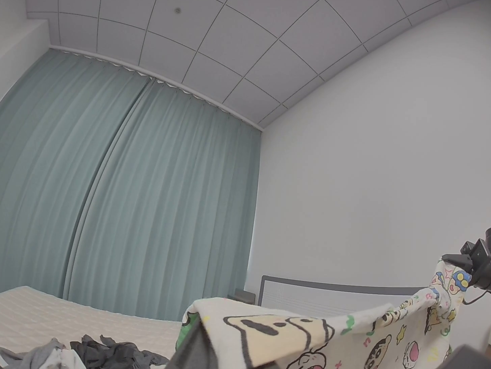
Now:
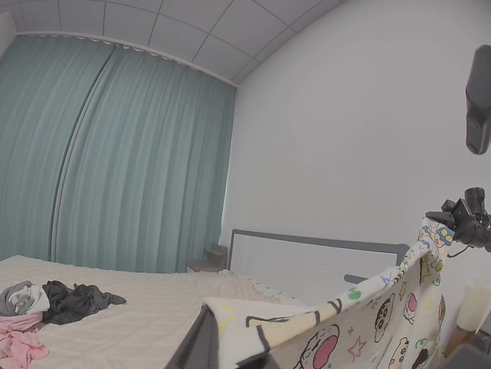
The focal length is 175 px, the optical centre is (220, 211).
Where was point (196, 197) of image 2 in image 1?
[224, 241]
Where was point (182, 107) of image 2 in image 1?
[213, 148]
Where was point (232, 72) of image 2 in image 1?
[259, 117]
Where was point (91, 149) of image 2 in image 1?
[120, 181]
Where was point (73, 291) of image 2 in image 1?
[114, 355]
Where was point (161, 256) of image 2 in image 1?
[185, 302]
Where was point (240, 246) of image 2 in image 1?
[270, 293]
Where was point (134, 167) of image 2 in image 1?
[164, 206]
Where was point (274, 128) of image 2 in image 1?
[308, 175]
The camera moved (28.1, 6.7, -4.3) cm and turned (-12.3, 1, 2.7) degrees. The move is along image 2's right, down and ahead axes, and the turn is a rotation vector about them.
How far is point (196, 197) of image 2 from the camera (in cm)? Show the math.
Match in image 1: (224, 241)
Lens distortion: small
Without the rotation = (224, 241) rotated by (12.3, -1, -2.7) degrees = (221, 203)
Shift in x = 221 - 196 = 25 px
Pixels from centre = 221 - 220 = 1 px
Depth = (focal length · move right - pixels from centre · move ahead) / shift = (175 · 28.1 - 1 · (-4.3)) / 25 = (4917.5 - (-4.3)) / 25 = 4921.8 / 25 = 196.9 cm
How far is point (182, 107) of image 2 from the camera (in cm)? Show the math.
Match in image 1: (213, 148)
Lens distortion: too large to triangulate
Depth by eye ≈ 187.5 cm
